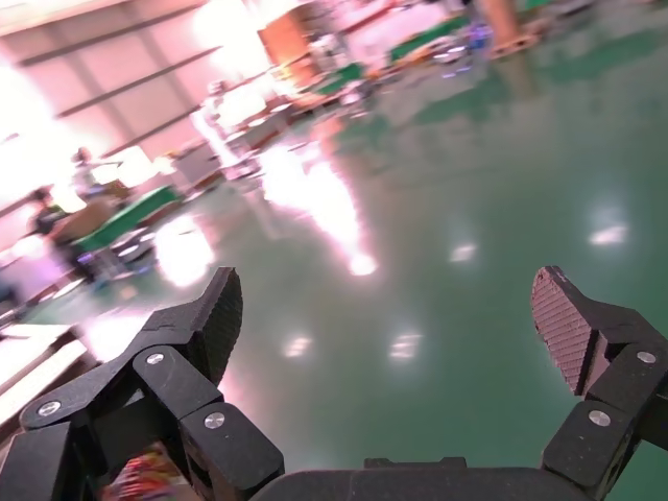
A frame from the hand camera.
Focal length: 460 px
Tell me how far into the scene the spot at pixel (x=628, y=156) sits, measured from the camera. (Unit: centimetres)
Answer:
Roughly 220.9 centimetres.
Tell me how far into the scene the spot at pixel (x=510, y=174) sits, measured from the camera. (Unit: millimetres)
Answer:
Roughly 2671 millimetres.
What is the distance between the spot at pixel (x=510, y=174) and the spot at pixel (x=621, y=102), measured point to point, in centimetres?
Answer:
Roughly 90.2 centimetres.
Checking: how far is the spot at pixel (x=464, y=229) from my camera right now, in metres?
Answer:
Roughly 2.388 metres.
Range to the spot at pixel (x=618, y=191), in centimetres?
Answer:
Roughly 200.3 centimetres.
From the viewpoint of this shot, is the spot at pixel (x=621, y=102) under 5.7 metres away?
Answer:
Yep.
